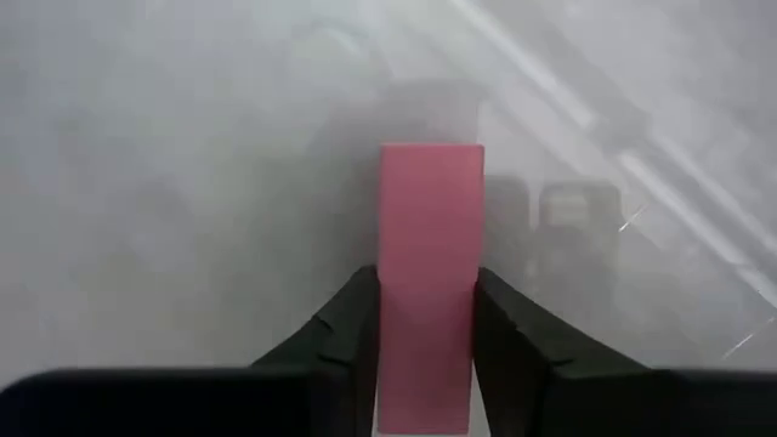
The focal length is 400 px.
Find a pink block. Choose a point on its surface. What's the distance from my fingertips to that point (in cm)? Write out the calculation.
Where the fingertips would meet: at (427, 288), depth: about 10.9 cm
Pink block: at (430, 171), depth: about 9.1 cm
Forward = object depth - fingertip depth = 9.1 - 10.9 = -1.8 cm
Right of the fingertips: about -0.1 cm
Down from the fingertips: about -2.9 cm
Distance = sqrt(forward^2 + right^2 + down^2) = sqrt((-1.8)^2 + (-0.1)^2 + (-2.9)^2) = 3.4 cm
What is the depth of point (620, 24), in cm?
10.3
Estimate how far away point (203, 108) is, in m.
0.12
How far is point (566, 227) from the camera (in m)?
0.12
